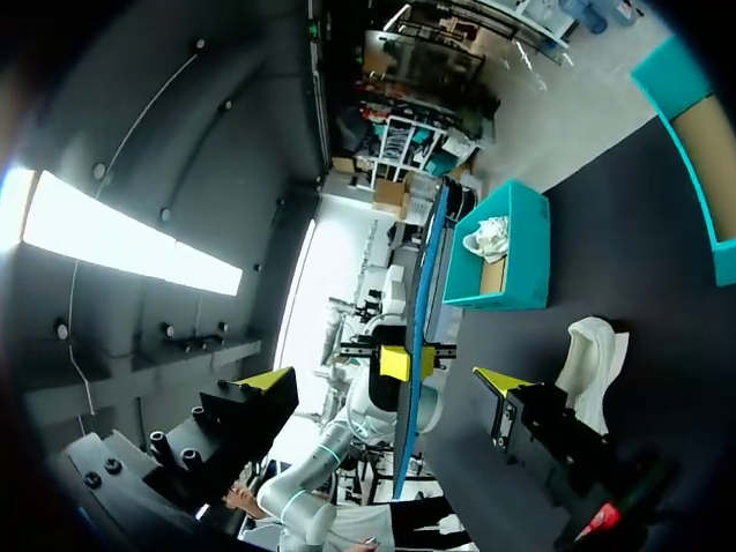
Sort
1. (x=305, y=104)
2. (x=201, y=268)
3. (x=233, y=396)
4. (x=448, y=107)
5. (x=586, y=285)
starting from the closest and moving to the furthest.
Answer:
(x=233, y=396) < (x=586, y=285) < (x=201, y=268) < (x=448, y=107) < (x=305, y=104)

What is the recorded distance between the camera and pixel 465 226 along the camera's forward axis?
809 mm

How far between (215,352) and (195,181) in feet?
7.541

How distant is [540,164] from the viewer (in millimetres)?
1516

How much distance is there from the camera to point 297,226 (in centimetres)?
500.9

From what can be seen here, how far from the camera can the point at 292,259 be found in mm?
4922

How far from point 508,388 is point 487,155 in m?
3.438

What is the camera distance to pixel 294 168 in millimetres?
4616

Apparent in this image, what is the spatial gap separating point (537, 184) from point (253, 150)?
380.5cm

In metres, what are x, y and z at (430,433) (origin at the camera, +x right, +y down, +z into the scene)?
(0.257, 0.676, 0.857)

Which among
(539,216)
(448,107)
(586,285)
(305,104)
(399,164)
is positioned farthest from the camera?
(399,164)

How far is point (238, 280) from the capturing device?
7.718 ft

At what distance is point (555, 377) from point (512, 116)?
296.8 cm

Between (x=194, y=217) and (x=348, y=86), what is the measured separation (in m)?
2.735

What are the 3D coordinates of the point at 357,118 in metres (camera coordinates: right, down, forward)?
(-0.175, -2.133, 2.789)

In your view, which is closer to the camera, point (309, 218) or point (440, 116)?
point (440, 116)

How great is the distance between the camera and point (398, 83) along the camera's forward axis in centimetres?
259.5

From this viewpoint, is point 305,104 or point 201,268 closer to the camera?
point 201,268

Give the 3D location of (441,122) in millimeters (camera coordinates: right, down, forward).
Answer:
(938, -2042, 2648)

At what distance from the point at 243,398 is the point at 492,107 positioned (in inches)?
151.75

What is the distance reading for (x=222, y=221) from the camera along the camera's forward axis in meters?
3.066

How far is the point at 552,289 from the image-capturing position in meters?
0.442

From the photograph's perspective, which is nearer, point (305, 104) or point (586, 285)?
point (586, 285)
